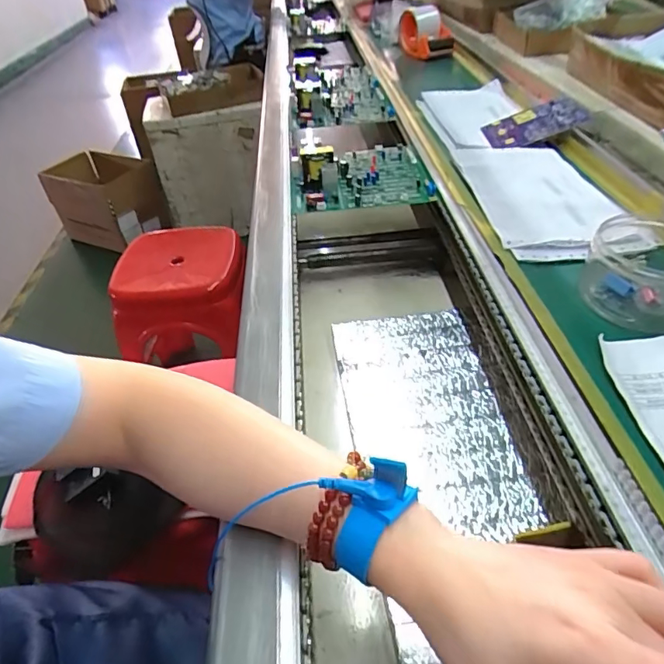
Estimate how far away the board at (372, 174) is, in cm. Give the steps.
Edge pixels: (291, 193), (434, 185)
True size ≈ 19.9 cm
Size in the image = √((434 − 291)² + (193 − 185)²) = 143 px
Focal length ≈ 480 px
Distance from the camera = focal length × true size / size in the image = 480 × 19.9 / 143 = 66.8 cm
